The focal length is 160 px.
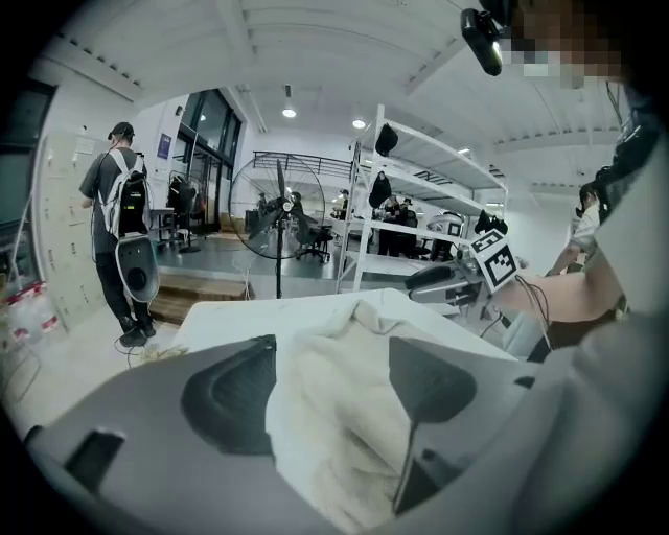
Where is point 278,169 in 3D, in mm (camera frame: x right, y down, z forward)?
(-380, -650, 962)

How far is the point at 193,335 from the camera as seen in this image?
23.3 cm

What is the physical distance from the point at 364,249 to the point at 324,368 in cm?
103.9

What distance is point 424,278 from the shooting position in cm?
29.6

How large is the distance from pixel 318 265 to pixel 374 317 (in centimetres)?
207.5

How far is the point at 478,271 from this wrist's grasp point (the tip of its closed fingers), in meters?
0.257

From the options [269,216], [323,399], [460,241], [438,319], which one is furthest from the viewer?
[460,241]

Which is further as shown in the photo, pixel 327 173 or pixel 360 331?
pixel 327 173

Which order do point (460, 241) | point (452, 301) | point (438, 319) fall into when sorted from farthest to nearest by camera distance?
point (460, 241)
point (438, 319)
point (452, 301)

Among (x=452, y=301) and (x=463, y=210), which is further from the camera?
(x=463, y=210)

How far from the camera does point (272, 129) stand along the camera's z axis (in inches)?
213.06

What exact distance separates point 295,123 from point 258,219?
7.053 m

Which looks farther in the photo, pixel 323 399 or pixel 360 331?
pixel 360 331

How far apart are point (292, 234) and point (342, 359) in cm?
111.6

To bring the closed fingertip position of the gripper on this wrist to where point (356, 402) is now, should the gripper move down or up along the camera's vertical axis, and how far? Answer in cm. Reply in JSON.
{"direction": "down", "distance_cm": 14.6}

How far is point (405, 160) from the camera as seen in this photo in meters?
1.608

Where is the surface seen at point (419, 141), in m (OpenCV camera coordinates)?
(0.764, -1.092, 1.095)

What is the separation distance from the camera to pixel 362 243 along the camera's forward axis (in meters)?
1.194

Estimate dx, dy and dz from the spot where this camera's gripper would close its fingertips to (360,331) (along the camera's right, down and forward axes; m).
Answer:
(0.054, 0.106, 0.241)

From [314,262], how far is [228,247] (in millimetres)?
1892

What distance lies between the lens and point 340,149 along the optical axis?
19.882 ft

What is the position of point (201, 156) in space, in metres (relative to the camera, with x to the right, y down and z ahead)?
(-3.577, -2.918, 3.004)

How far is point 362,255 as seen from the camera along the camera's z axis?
1.215m

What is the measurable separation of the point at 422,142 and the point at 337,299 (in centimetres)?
155.6

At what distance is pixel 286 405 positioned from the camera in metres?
0.164

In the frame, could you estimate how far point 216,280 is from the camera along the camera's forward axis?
62.65 inches

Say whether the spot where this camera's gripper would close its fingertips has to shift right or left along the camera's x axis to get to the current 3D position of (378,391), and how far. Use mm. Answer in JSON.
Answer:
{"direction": "right", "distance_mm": 62}
